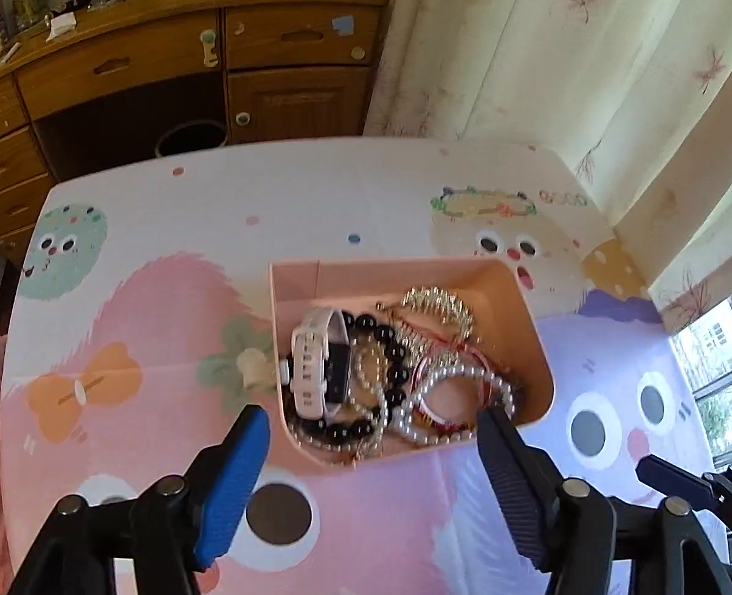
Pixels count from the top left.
the spot at pixel (x=418, y=296) depth from viewpoint (mm): 286
the spot at pixel (x=143, y=490) camera distance (mm): 191
estimated depth of the spot at pixel (x=69, y=420) (mm): 200
the spot at pixel (x=464, y=274) camera depth (mm): 286
the spot at pixel (x=234, y=345) range from camera (mm): 255
depth of the spot at pixel (x=398, y=549) (mm): 199
